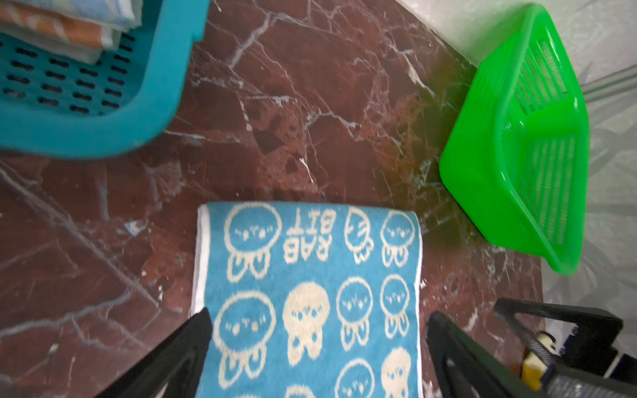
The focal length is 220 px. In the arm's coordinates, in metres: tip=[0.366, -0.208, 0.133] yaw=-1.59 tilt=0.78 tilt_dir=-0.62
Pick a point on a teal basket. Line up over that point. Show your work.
Teal basket: at (109, 120)
Going straight down, the gripper lands at: (249, 279)
Offset right in the picture ~ -0.077 m
Offset up in the picture ~ 0.076 m
Picture right, in the arm's axes = (cos(yaw), sin(yaw)) = (cos(-1.59), sin(-1.59)) = (-0.019, -1.000)
Picture up, in the arm's axes = (-sin(yaw), cos(yaw)) = (1.000, -0.019)
Move = offset right * picture right + offset up * picture up = -0.077 * (-0.019, -1.000) + 0.076 * (1.000, -0.019) = (0.077, 0.076) m
Target = tip + move = (0.366, -0.208) + (0.077, 0.076) = (0.443, -0.132) m
Distance to move = sqrt(0.077**2 + 0.076**2) = 0.108 m
Lined up before the move (within 0.02 m)? 0.108 >= 0.02, so no
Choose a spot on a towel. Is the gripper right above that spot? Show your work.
Towel: at (306, 288)
Going straight down, the gripper lands at: (249, 279)
Offset right in the picture ~ 0.055 m
Offset up in the picture ~ -0.012 m
Picture right, in the arm's axes = (cos(yaw), sin(yaw)) = (cos(-1.59), sin(-1.59)) = (-0.019, -1.000)
Picture up, in the arm's axes = (-sin(yaw), cos(yaw)) = (1.000, -0.019)
Move = offset right * picture right + offset up * picture up = 0.055 * (-0.019, -1.000) + (-0.012) * (1.000, -0.019) = (-0.013, -0.055) m
Target = tip + move = (0.366, -0.208) + (-0.013, -0.055) = (0.353, -0.263) m
Distance to move = sqrt((-0.013)**2 + (-0.055)**2) = 0.057 m
Lined up (within 0.02 m)? 0.057 >= 0.02, so no
